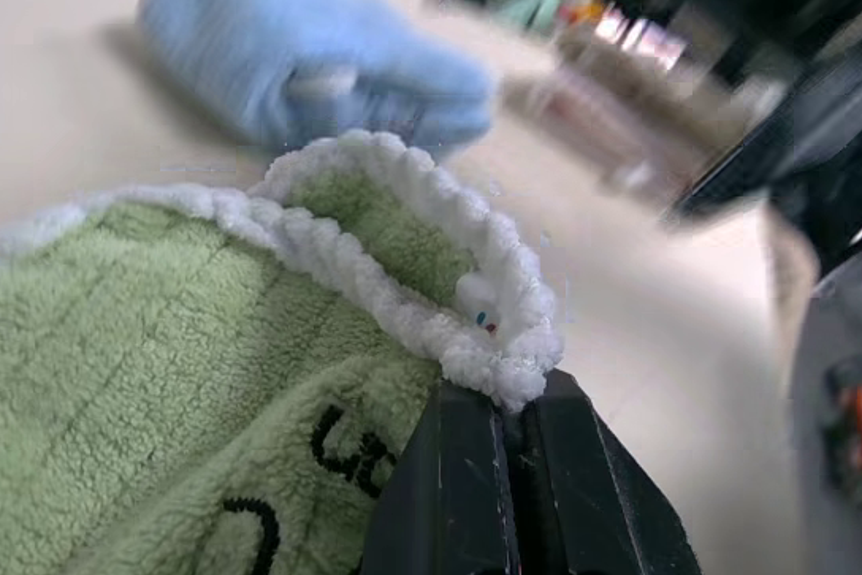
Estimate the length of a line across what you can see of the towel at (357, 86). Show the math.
Physical span ≈ 17.9 cm
Endpoints: (139, 5), (482, 133)
Span in the image = sqrt((482 - 139)^2 + (133 - 5)^2) = 366 px
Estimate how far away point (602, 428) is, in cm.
7.4
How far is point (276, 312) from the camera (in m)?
0.115
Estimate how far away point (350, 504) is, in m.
0.089
